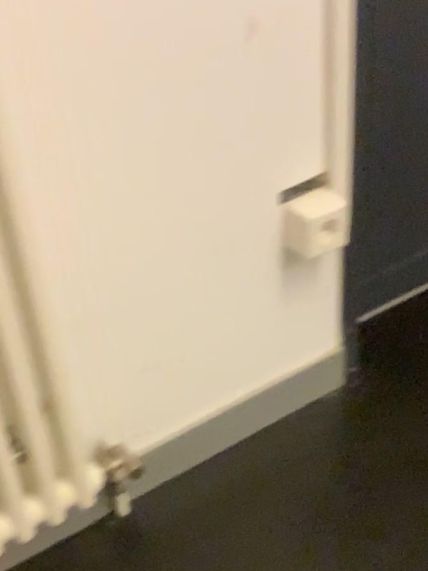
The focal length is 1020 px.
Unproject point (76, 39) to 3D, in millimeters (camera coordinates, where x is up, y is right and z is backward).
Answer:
(266, -149, -1146)

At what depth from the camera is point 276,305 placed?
1.53 m

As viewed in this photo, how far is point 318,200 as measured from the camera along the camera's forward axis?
4.81 feet

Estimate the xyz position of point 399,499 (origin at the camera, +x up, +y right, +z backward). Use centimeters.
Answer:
(-31, 27, -148)

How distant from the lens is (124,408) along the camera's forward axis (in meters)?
1.45

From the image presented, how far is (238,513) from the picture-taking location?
1477 millimetres

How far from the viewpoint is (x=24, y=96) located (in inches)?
44.7

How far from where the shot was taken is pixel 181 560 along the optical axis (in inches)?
55.7

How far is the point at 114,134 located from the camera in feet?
4.04

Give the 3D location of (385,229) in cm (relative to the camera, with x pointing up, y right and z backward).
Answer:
(10, 29, -177)

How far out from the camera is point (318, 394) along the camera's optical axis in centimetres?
166

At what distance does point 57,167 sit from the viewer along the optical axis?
120 cm

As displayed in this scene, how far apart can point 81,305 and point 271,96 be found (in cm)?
36
